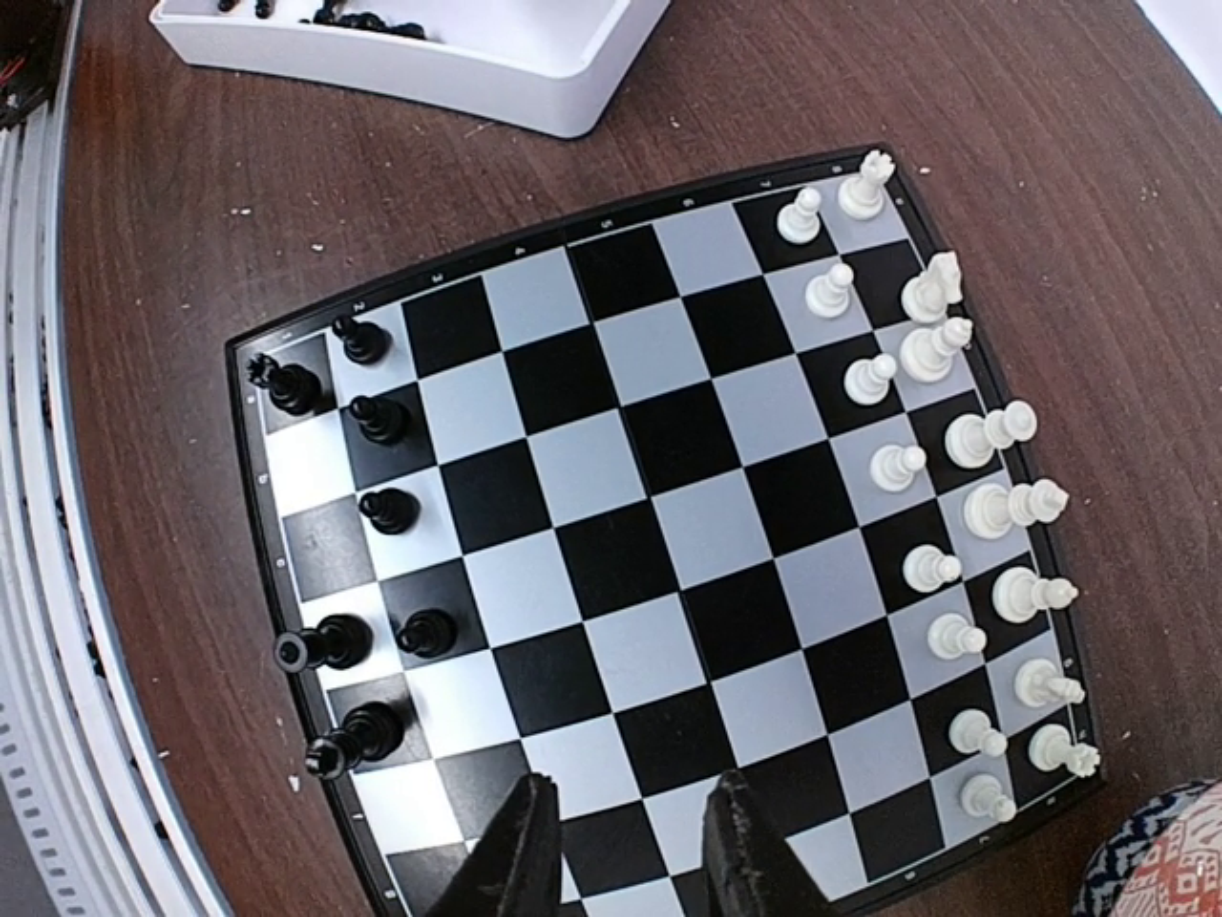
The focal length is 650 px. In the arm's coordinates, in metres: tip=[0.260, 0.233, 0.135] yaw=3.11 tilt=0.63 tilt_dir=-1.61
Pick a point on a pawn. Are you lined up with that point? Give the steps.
Pawn: pixel (867, 381)
Going straight down, the gripper lands at: (630, 697)
Error right in the image: about 0.080 m
Error up in the image: about 0.100 m
Image right, in the arm's axes = (cos(yaw), sin(yaw)) = (cos(3.11), sin(3.11)) = (-1.000, 0.032)
Image up, in the arm's axes = (-sin(yaw), cos(yaw)) = (-0.032, -1.000)
Move = error right * image right + error up * image up = 0.080 * (-1.000, 0.032) + 0.100 * (-0.032, -1.000) = (-0.083, -0.097) m
New position = tip + move = (0.260, 0.233) + (-0.083, -0.097) = (0.177, 0.136) m
Length of the move = sqrt((-0.083)^2 + (-0.097)^2) = 0.128 m
Lined up (within 0.02 m)? 0.128 >= 0.02, so no
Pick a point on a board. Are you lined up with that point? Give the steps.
Board: pixel (659, 543)
Going straight down, the gripper lands at: (630, 697)
Error right in the image: about 0.010 m
Error up in the image: about 0.049 m
Image right, in the arm's axes = (cos(yaw), sin(yaw)) = (cos(3.11), sin(3.11)) = (-1.000, 0.032)
Image up, in the arm's axes = (-sin(yaw), cos(yaw)) = (-0.032, -1.000)
Move = error right * image right + error up * image up = 0.010 * (-1.000, 0.032) + 0.049 * (-0.032, -1.000) = (-0.012, -0.049) m
New position = tip + move = (0.260, 0.233) + (-0.012, -0.049) = (0.248, 0.184) m
Length of the move = sqrt((-0.012)^2 + (-0.049)^2) = 0.050 m
Lined up (within 0.02 m)? 0.050 >= 0.02, so no
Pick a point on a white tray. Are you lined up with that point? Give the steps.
White tray: pixel (554, 90)
Going straight down, the gripper lands at: (630, 697)
Error right in the image: about -0.025 m
Error up in the image: about 0.215 m
Image right, in the arm's axes = (cos(yaw), sin(yaw)) = (cos(3.11), sin(3.11)) = (-1.000, 0.032)
Image up, in the arm's axes = (-sin(yaw), cos(yaw)) = (-0.032, -1.000)
Move = error right * image right + error up * image up = -0.025 * (-1.000, 0.032) + 0.215 * (-0.032, -1.000) = (0.018, -0.216) m
New position = tip + move = (0.260, 0.233) + (0.018, -0.216) = (0.278, 0.017) m
Length of the move = sqrt(0.018^2 + (-0.216)^2) = 0.217 m
Lined up (within 0.02 m)? 0.217 >= 0.02, so no
